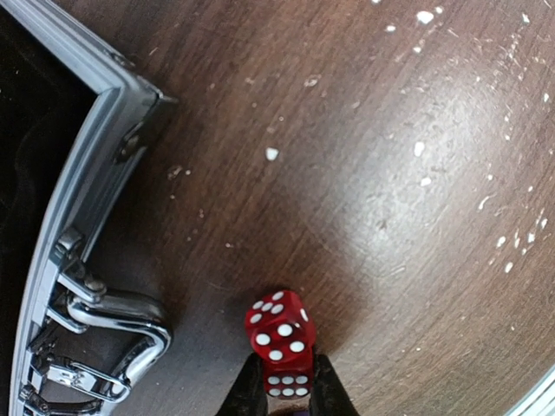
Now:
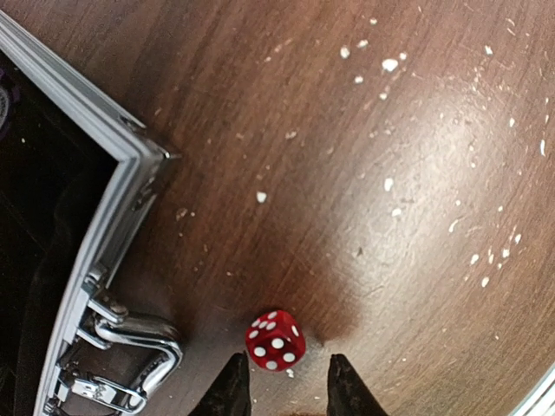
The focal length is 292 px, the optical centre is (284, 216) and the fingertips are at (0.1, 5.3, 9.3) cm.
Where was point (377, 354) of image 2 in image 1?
[391, 343]
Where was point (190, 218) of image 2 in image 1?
[184, 177]
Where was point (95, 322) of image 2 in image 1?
[68, 301]
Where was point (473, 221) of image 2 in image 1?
[503, 199]
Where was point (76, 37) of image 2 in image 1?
out of view
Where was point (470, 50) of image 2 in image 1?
[507, 15]
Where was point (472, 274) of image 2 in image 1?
[497, 258]
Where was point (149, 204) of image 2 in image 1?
[136, 159]
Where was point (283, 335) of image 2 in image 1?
[291, 320]
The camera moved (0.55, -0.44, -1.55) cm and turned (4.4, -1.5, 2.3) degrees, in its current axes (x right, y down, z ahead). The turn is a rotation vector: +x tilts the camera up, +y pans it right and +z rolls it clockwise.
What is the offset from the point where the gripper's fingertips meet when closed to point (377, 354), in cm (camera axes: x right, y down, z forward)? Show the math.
Match in image 1: (391, 343)
Lens distortion: noticeable, but triangulation still works here
Without the rotation = (391, 343) rotated by (-4.4, 1.5, -2.3) degrees = (410, 367)
Parallax in x = 410 − 377 = 33 px
Pixels from centre = 410 − 284 = 126 px
Depth = (focal length × move right − pixels from centre × move ahead) ÷ parallax = (292 × 0.55 − 126 × (-1.55)) ÷ 33 = (160.6 − (-195.3)) ÷ 33 = 355.9 ÷ 33 = 10.8 cm
Right of the camera ≈ 3.9 cm
Down from the camera ≈ 5.7 cm
Offset = (right, down, depth) − fingertips = (3.9, 5.7, 10.8) − (0.1, 5.3, 9.3) = (3.8, 0.4, 1.5) cm
Between the fingers? maybe
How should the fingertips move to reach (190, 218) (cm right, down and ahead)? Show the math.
Match in image 1: (184, 177)
Lens distortion: too large to triangulate
Estimated depth ≈ 9.5 cm
Right of the camera = (x − centre x) × depth ÷ focal length = (190 − 284) × 9.5 ÷ 292 = -3.1 cm
Down from the camera = (y − centre y) × depth ÷ focal length = (218 − 216) × 9.5 ÷ 292 = 0.1 cm
Offset = (right, down, depth) − fingertips = (-3.1, 0.1, 9.5) − (0.1, 5.3, 9.3) = (-3.2, -5.2, 0.2) cm
Between the fingers? no
